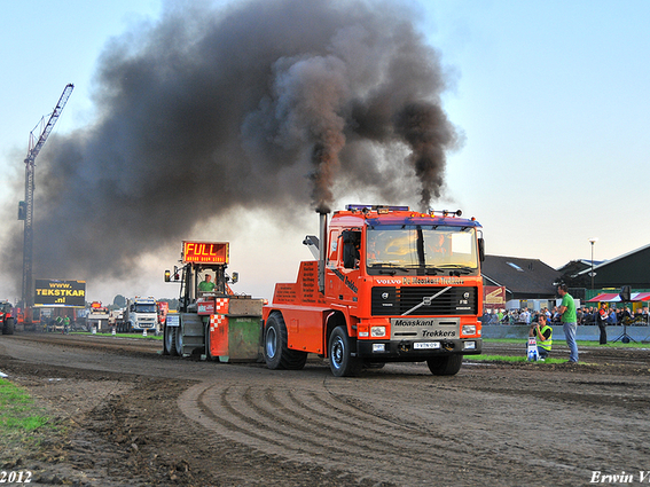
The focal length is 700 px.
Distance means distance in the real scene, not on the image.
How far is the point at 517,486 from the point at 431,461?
0.98 m

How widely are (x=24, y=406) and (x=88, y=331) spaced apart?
56.1 metres

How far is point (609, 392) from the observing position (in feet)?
35.4

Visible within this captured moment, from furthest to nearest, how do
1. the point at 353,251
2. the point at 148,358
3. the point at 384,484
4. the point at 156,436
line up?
the point at 148,358 > the point at 353,251 > the point at 156,436 > the point at 384,484

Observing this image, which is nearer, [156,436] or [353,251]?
[156,436]

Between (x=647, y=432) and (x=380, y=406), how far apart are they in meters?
3.32

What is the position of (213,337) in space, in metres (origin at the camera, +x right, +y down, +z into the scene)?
(-2.99, 2.53, 18.69)

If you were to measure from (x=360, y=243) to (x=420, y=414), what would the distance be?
15.9 ft

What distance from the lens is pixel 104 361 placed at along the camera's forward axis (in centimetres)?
1864

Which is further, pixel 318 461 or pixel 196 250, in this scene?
pixel 196 250

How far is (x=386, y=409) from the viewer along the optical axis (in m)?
8.99

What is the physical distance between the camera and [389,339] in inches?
504

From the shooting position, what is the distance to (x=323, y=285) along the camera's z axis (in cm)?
1420

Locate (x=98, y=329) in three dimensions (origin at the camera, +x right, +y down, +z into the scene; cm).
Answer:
(-2002, 759, 6123)

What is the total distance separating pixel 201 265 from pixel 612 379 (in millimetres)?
12856

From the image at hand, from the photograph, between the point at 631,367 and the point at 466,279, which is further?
the point at 631,367

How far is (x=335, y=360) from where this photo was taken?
544 inches

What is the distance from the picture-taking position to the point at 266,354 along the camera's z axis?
54.8 ft

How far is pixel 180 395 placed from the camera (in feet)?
35.0

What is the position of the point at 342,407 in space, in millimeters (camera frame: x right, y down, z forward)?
(227, 2163, 9190)

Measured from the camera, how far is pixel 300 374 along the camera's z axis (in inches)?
583

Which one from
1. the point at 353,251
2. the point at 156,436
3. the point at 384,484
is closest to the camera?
the point at 384,484

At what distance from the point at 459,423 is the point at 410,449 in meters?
1.66
